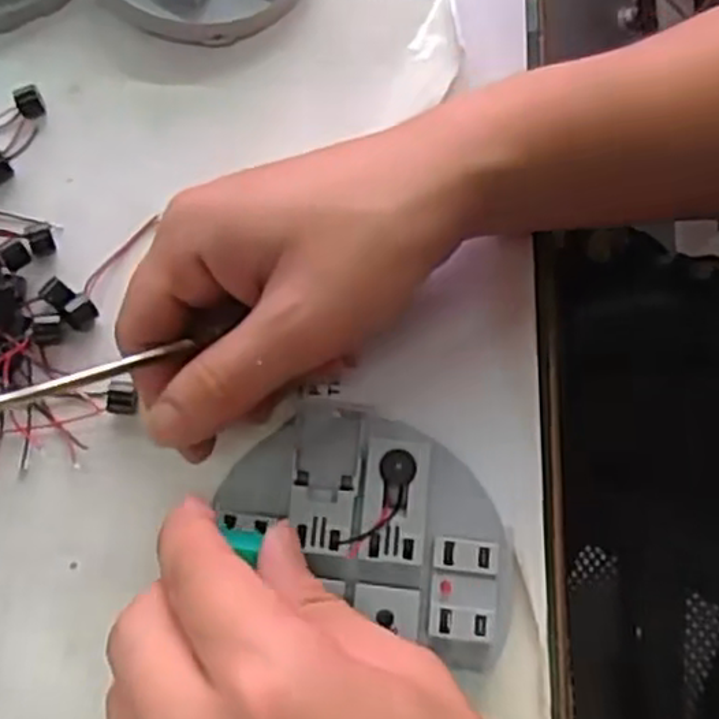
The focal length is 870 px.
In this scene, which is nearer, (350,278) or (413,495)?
(350,278)

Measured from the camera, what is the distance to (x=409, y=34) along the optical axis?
346 mm

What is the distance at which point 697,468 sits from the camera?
0.427 meters

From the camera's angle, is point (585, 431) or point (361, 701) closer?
point (361, 701)

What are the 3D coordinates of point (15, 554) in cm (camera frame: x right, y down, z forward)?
(-12.0, 6.6, 30.7)

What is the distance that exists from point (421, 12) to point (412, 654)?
9.67 inches

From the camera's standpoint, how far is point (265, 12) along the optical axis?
0.336m

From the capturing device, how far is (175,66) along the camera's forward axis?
34.3 centimetres

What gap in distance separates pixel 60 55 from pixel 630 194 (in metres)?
0.234

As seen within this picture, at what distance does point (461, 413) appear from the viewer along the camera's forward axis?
319mm

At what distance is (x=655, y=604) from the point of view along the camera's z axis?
0.409 metres

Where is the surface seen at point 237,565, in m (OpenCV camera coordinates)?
(-0.032, 0.052, 0.230)

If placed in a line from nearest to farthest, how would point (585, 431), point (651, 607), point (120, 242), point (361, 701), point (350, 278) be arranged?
point (361, 701)
point (350, 278)
point (120, 242)
point (651, 607)
point (585, 431)

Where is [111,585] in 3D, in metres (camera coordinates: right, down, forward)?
(-0.086, 0.076, 0.307)

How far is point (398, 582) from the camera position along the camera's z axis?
11.57 inches

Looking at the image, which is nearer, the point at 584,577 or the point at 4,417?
the point at 4,417

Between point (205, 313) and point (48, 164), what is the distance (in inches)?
4.59

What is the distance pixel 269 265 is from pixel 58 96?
0.491ft

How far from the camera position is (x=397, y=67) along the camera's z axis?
346 millimetres

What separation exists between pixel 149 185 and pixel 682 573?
0.941 ft

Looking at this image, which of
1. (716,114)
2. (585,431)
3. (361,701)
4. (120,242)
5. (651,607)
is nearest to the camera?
(361,701)

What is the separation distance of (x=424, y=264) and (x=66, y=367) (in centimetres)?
14.4

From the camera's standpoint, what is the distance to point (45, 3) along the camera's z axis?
342mm
